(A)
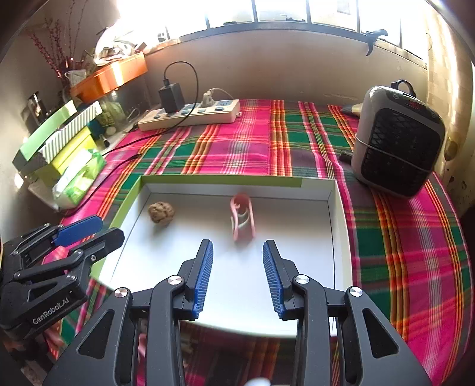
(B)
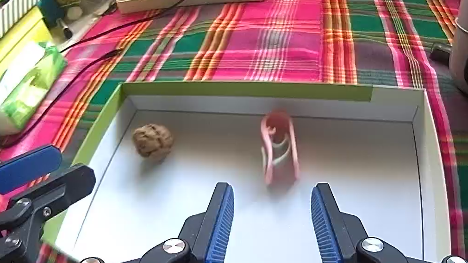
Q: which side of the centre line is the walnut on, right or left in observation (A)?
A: left
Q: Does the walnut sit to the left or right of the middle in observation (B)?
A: left
